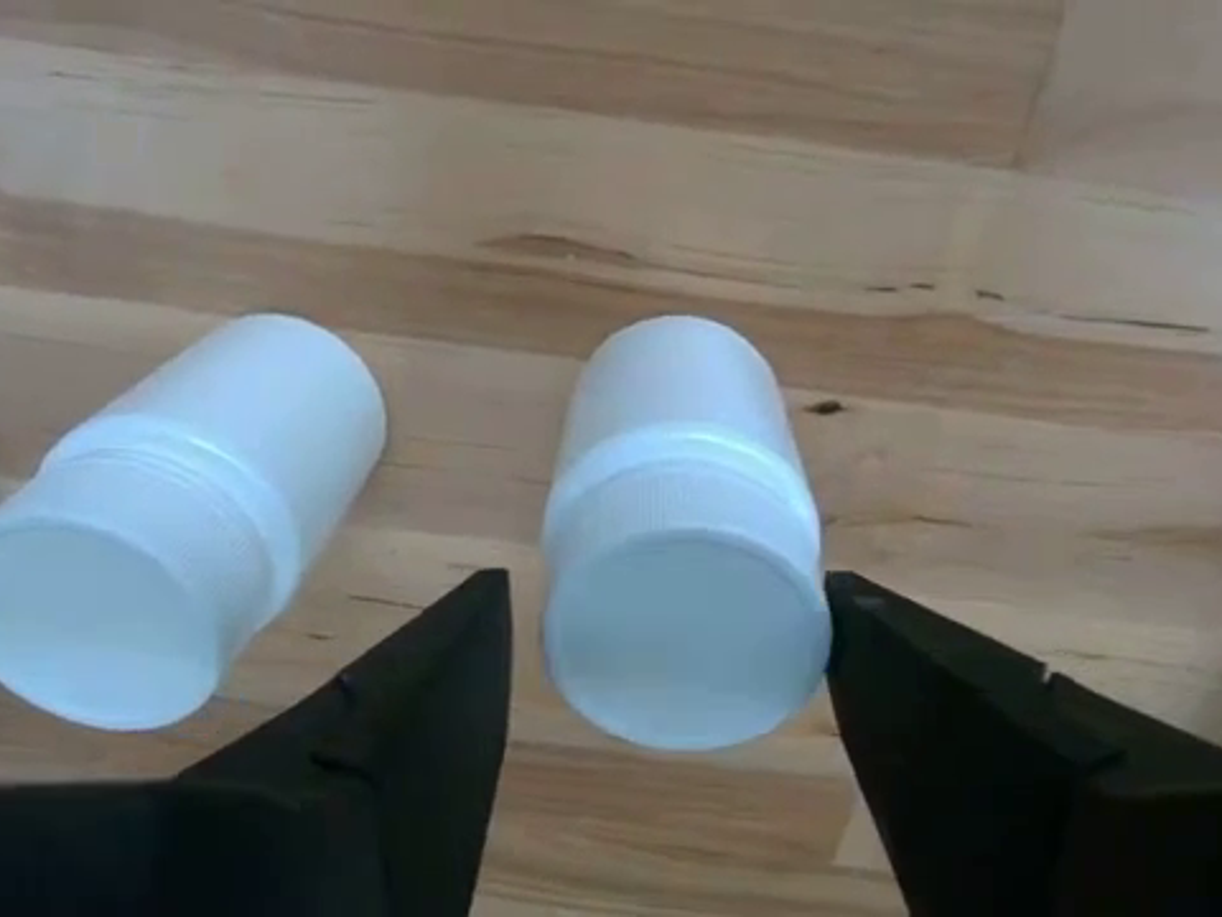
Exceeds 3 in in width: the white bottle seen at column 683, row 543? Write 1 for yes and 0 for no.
0
